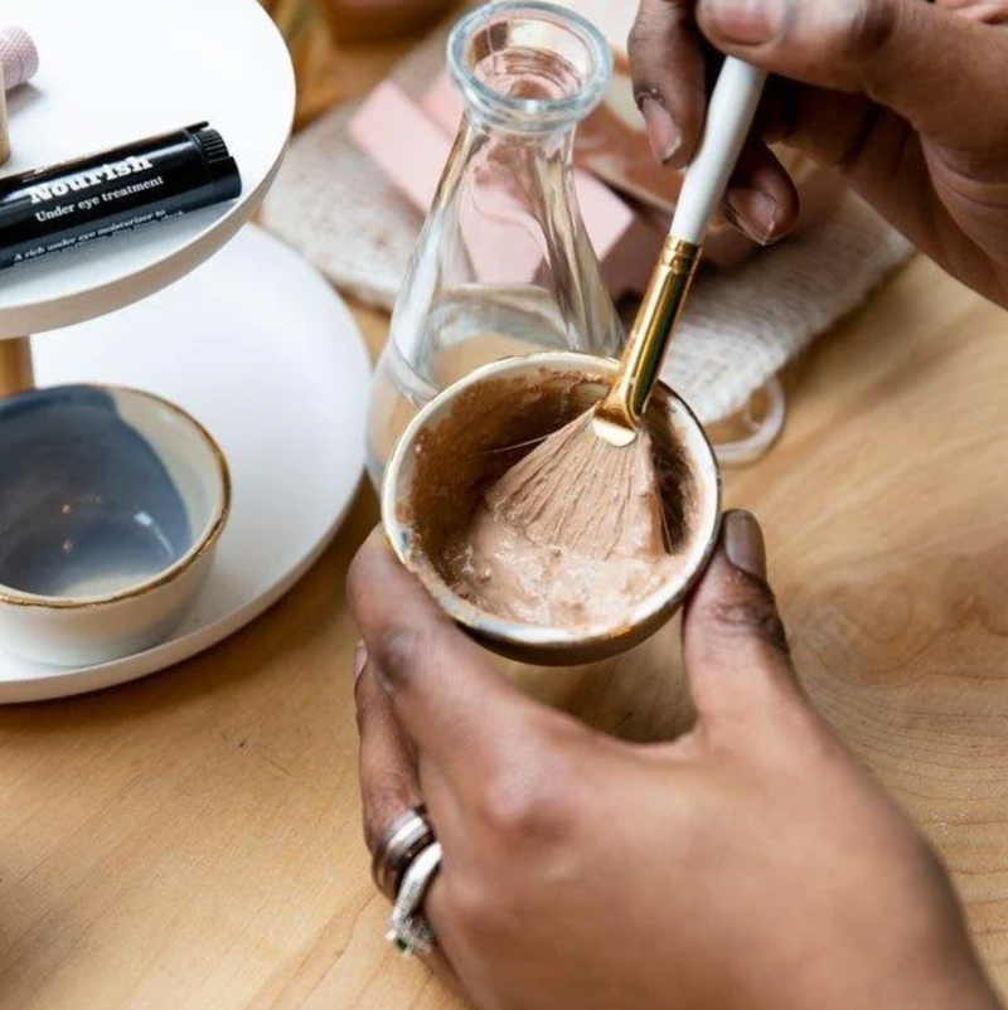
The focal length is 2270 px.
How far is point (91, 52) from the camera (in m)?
0.56
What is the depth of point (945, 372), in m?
0.65
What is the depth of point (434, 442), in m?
0.50
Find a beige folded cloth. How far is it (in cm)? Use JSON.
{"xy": [717, 310], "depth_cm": 65.4}
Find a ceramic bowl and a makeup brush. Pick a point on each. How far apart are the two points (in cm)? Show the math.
Ceramic bowl: pixel (508, 432), depth ≈ 52.3 cm
Makeup brush: pixel (611, 435), depth ≈ 49.7 cm
Difference across the image ≈ 2.3 cm
Depth difference = 52.3 - 49.7 = 2.6 cm
Straight-line distance = sqrt(difference across the image^2 + depth difference^2) = sqrt(2.3^2 + 2.6^2) = 3.5 cm
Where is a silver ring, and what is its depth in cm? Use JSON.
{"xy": [412, 904], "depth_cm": 47.1}
